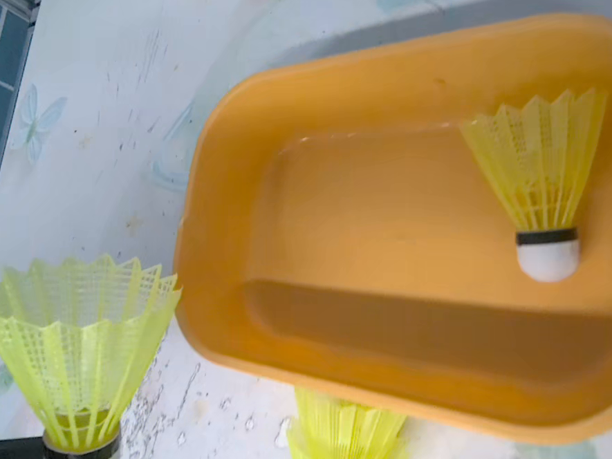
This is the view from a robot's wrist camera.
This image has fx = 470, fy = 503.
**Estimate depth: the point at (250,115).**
I'd say 30.8 cm.

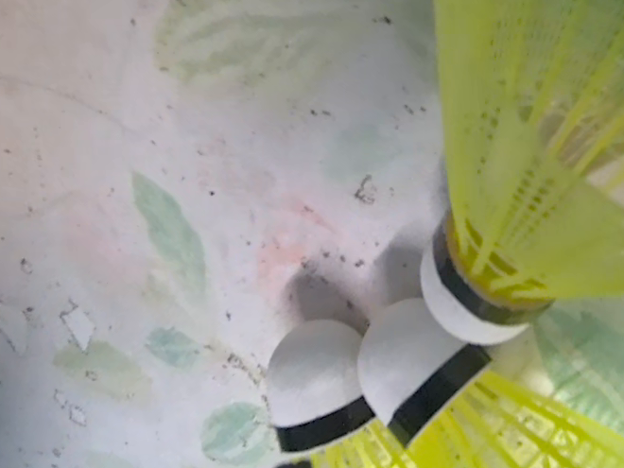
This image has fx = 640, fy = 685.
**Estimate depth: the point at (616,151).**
I'd say 11.0 cm.

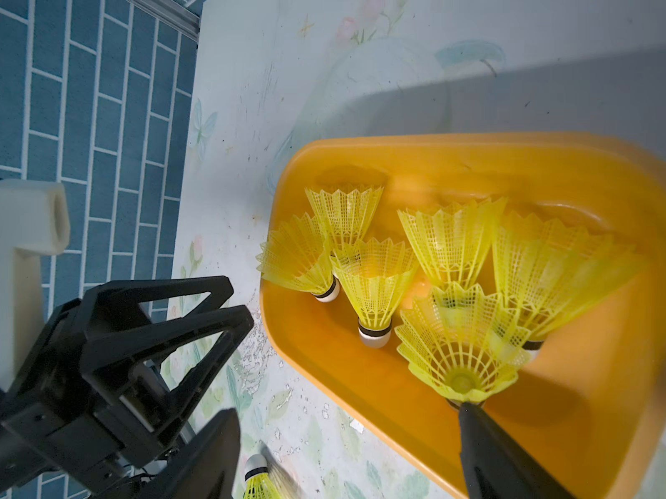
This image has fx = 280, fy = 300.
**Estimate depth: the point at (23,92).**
I'd say 48.0 cm.

